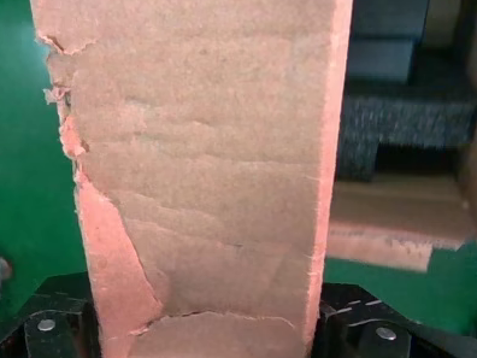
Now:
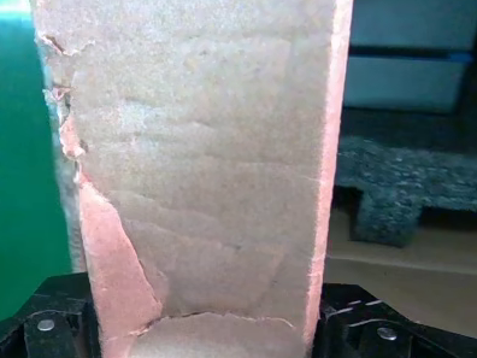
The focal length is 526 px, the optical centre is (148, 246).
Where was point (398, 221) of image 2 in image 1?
[361, 158]
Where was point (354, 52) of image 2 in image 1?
hidden
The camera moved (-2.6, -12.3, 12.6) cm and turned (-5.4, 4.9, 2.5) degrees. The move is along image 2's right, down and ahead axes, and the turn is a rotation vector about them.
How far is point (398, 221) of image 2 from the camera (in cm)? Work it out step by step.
Match in image 1: (361, 158)
Lens distortion: small
With the camera's turn undone = (361, 158) rotated by (5.4, -4.9, -2.5) degrees = (309, 101)
Disparity in y = 101 − 221 = -120 px
Pixels from centre = 101 − 246 = -145 px
Depth = (focal length × move down − pixels from centre × move ahead) ÷ disparity = (526 × (-12.3) − (-145) × 12.6) ÷ (-120) = (-6469.8 − (-1827)) ÷ (-120) = -4642.8 ÷ (-120) = 38.7 cm
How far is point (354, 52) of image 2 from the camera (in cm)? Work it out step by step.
Match in image 1: hidden, so can't triangulate
Estimated depth ≈ 41.0 cm
